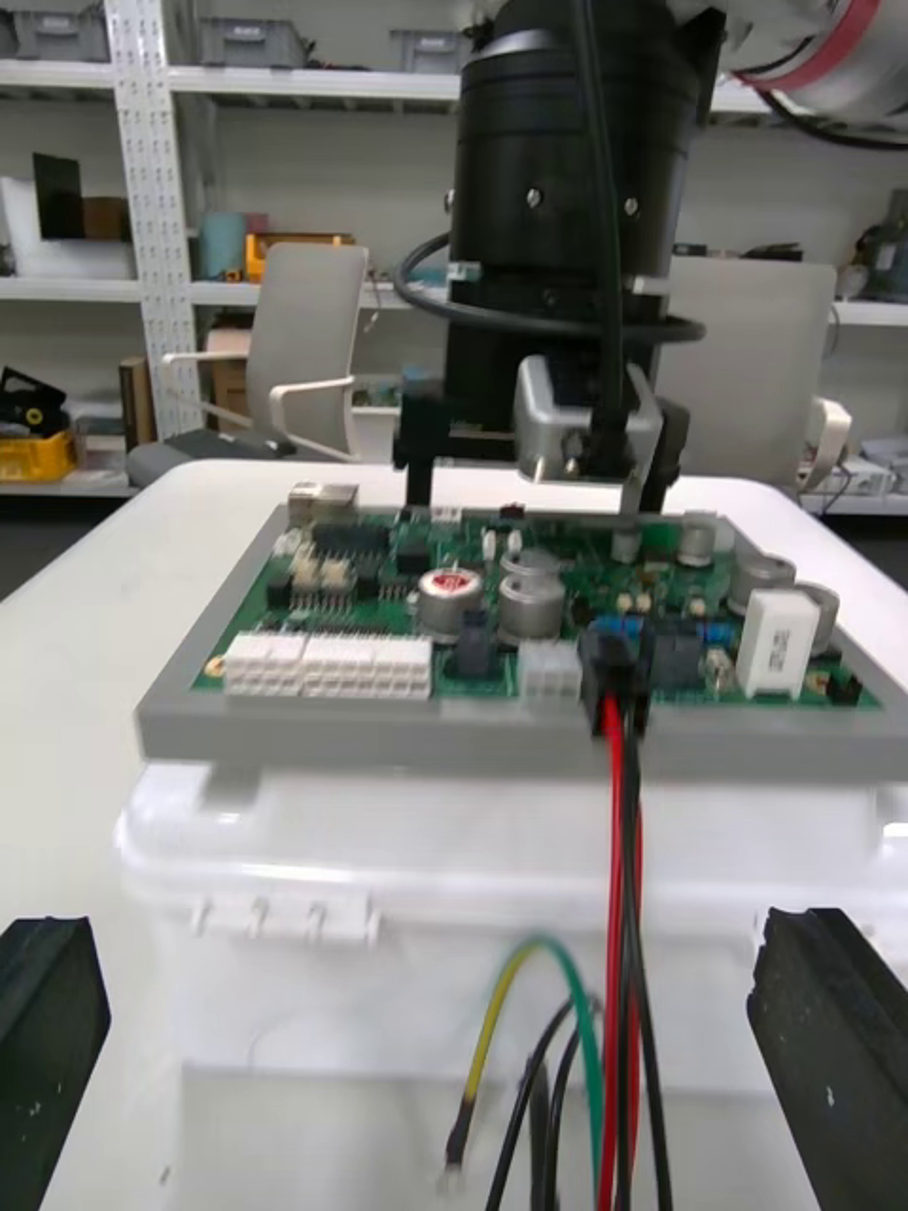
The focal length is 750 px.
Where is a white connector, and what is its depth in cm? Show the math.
Location: (326, 666)
Opposite edges: (303, 665), (430, 668)
Span in pixels = √((430 − 303)² + (668 − 665)²) = 127 px
True span ≈ 3.2 cm
Distance from the camera = focal length × true span / span in pixels = 750 × 3.2 / 127 = 18.9 cm
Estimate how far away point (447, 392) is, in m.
0.293
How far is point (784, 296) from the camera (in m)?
1.664
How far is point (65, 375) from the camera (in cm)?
268.1
